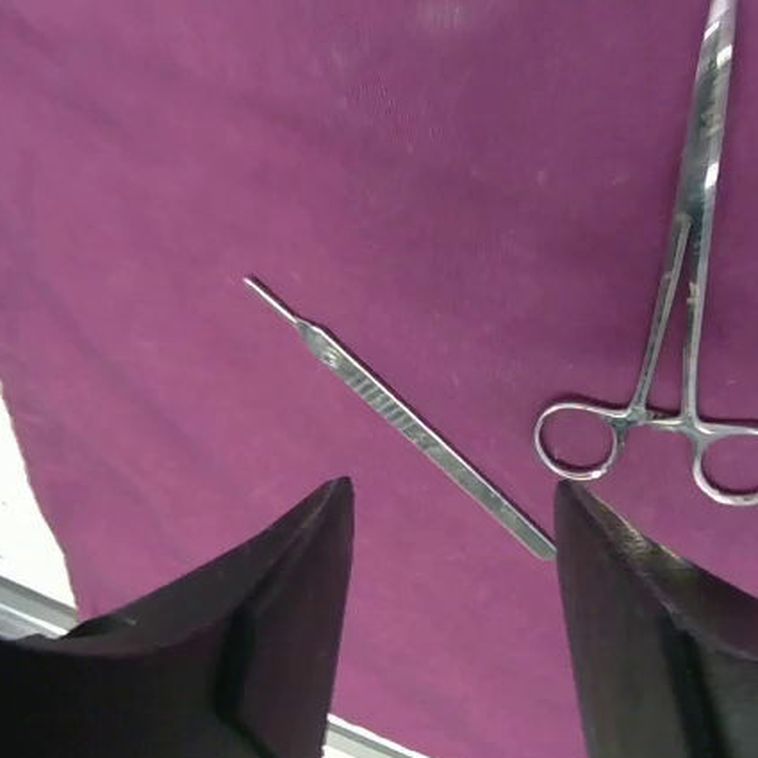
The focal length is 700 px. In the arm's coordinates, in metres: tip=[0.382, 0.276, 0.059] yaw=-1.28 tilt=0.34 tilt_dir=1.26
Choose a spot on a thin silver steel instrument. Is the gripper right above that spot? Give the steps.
Thin silver steel instrument: at (323, 345)
Going straight down, the gripper lands at: (501, 374)
Error right in the picture: about -0.049 m
Error up in the picture: about 0.000 m
Picture right, in the arm's axes = (cos(yaw), sin(yaw)) = (cos(-1.28), sin(-1.28)) = (0.287, -0.958)
Picture up, in the arm's axes = (-sin(yaw), cos(yaw)) = (0.958, 0.287)
Move = error right * picture right + error up * picture up = -0.049 * (0.287, -0.958) + 0.000 * (0.958, 0.287) = (-0.014, 0.047) m
Target = tip + move = (0.382, 0.276) + (-0.014, 0.047) = (0.368, 0.323) m
Length of the move = sqrt((-0.014)^2 + 0.047^2) = 0.049 m
Lined up (within 0.02 m)? 0.049 >= 0.02, so no
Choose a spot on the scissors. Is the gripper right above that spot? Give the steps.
Scissors: at (691, 229)
Going straight down, the gripper lands at: (501, 374)
Error right in the picture: about 0.039 m
Error up in the picture: about 0.047 m
Picture right, in the arm's axes = (cos(yaw), sin(yaw)) = (cos(-1.28), sin(-1.28)) = (0.287, -0.958)
Picture up, in the arm's axes = (-sin(yaw), cos(yaw)) = (0.958, 0.287)
Move = error right * picture right + error up * picture up = 0.039 * (0.287, -0.958) + 0.047 * (0.958, 0.287) = (0.056, -0.024) m
Target = tip + move = (0.382, 0.276) + (0.056, -0.024) = (0.438, 0.252) m
Length of the move = sqrt(0.056^2 + (-0.024)^2) = 0.061 m
Lined up (within 0.02 m)? 0.061 >= 0.02, so no
